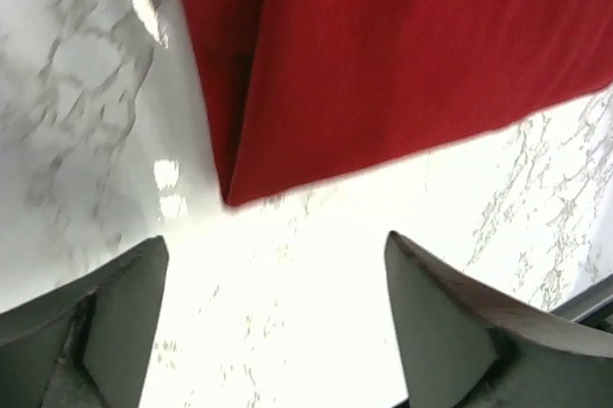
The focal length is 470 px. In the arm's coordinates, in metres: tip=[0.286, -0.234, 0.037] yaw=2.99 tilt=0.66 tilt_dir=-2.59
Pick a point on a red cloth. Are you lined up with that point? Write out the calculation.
Red cloth: pixel (368, 33)
Spot straight below the gripper: (232, 209)
Error right in the image ≈ 0.030 m
Error up in the image ≈ 0.064 m
Image right, in the arm's axes = (cos(yaw), sin(yaw)) = (cos(2.99), sin(2.99)) = (-0.989, 0.151)
Image up, in the arm's axes = (-sin(yaw), cos(yaw)) = (-0.151, -0.989)
Move = error right · image right + error up · image up = 0.030 · (-0.989, 0.151) + 0.064 · (-0.151, -0.989) = (-0.039, -0.059) m
Goal = tip + move = (0.286, -0.234) + (-0.039, -0.059) = (0.247, -0.293) m
Distance to move = √((-0.039)² + (-0.059)²) = 0.071 m
Lined up (within 0.02 m)? 0.071 ≥ 0.02, so no
